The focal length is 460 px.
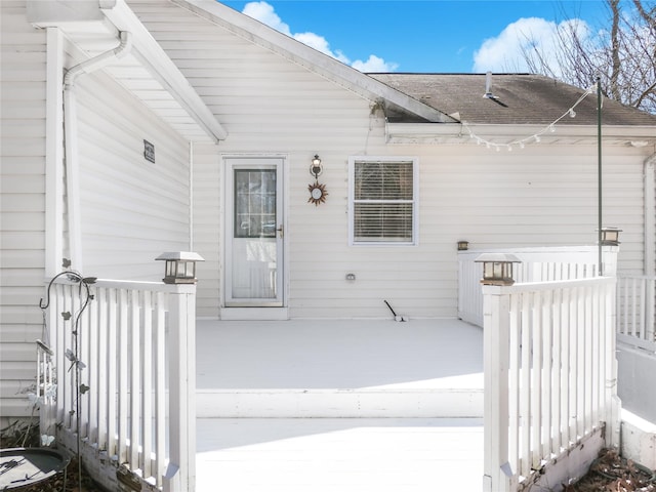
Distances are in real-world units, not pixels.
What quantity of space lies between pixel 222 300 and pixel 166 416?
3.08 meters

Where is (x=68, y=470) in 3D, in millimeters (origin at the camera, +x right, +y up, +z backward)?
(-1304, -1129, -2326)

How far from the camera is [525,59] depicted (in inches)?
557

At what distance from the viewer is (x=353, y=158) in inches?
237

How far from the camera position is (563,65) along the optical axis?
13430mm

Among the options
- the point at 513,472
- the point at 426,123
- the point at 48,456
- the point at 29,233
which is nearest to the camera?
the point at 513,472

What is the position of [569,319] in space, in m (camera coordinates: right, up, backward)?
(1.21, -0.37, -2.32)

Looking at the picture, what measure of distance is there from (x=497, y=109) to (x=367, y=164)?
2035 millimetres

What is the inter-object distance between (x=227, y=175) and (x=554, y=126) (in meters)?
4.15

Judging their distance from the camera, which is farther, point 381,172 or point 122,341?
point 381,172

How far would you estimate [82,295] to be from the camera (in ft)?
7.80

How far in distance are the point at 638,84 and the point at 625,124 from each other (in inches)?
278

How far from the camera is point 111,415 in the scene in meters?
2.14

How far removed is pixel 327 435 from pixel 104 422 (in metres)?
1.21

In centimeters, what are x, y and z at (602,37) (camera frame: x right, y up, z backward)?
(730, 555, -1234)

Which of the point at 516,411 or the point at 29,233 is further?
the point at 29,233

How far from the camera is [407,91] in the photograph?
7090 millimetres

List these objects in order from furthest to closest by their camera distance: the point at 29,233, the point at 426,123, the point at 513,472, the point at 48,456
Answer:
the point at 426,123 → the point at 29,233 → the point at 48,456 → the point at 513,472

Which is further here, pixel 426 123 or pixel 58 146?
pixel 426 123

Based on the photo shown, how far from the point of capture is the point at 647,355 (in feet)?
14.7

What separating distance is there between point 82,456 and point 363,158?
4620 millimetres

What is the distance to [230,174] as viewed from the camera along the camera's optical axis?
6070mm

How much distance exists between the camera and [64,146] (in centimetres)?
294
